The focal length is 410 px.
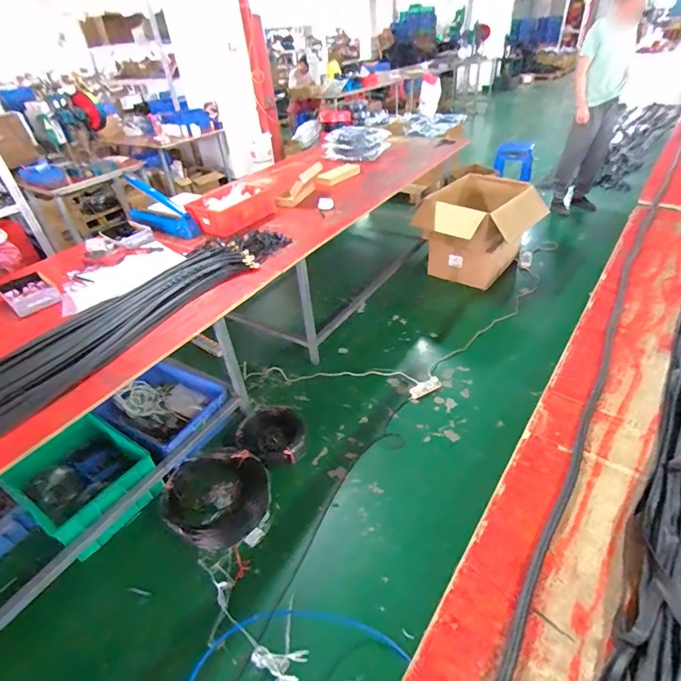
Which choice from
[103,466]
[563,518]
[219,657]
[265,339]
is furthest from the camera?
[265,339]

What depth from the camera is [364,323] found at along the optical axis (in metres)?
2.491

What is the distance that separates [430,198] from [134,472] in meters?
2.352

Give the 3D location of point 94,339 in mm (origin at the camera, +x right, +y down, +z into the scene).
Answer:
(-864, -4, 1426)

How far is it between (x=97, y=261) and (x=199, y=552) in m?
1.399

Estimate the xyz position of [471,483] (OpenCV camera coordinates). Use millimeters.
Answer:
(515, 563, 1601)

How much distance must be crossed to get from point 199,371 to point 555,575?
1.949 meters

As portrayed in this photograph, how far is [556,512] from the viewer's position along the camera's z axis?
82.5 cm

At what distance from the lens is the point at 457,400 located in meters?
2.057

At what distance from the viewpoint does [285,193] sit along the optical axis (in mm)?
2326

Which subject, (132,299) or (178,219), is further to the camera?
(178,219)

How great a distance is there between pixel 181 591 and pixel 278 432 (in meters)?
0.821

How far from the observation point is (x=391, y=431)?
6.345 feet

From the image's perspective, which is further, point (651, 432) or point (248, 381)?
point (248, 381)

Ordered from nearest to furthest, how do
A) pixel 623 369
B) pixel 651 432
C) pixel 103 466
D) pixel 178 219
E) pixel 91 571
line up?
pixel 651 432 → pixel 623 369 → pixel 91 571 → pixel 103 466 → pixel 178 219

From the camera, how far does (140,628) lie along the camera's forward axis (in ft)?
4.433

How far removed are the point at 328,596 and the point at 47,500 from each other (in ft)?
3.772

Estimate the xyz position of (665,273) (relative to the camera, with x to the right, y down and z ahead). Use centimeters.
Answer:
(117.1, -24.3, 146.2)

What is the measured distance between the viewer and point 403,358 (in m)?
2.317

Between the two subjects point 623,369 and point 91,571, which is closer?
point 623,369

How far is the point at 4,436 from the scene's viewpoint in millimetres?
1129

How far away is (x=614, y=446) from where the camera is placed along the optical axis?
940 millimetres

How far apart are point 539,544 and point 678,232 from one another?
158.9 centimetres
